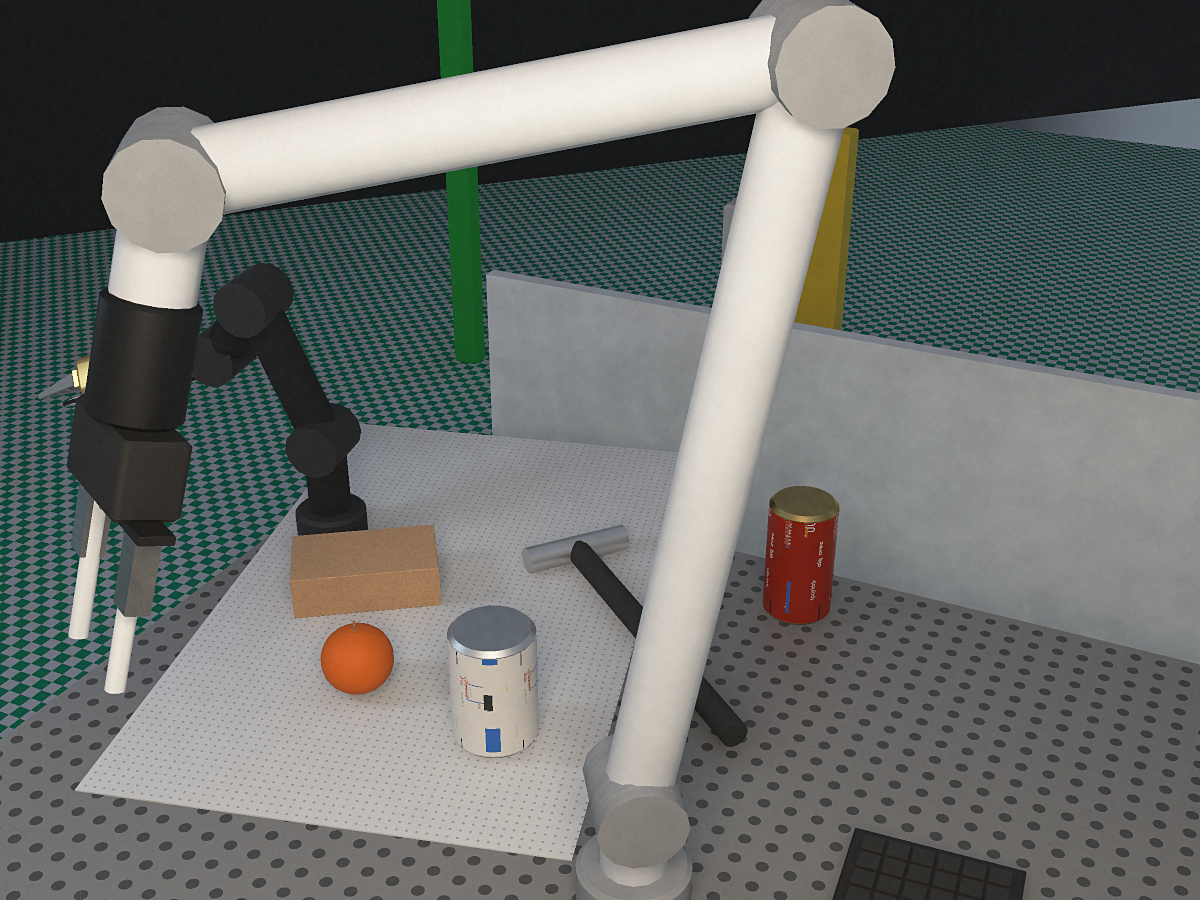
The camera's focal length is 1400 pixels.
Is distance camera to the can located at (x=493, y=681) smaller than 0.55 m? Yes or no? No.
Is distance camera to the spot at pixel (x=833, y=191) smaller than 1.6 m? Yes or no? No.
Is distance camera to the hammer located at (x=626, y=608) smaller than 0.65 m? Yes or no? No.
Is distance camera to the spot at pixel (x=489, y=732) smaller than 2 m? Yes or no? Yes.
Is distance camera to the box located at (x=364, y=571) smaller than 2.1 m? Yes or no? Yes.
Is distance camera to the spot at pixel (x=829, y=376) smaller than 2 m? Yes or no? Yes.
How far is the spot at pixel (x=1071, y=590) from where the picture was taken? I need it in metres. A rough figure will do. Its depth is about 1.7 m.
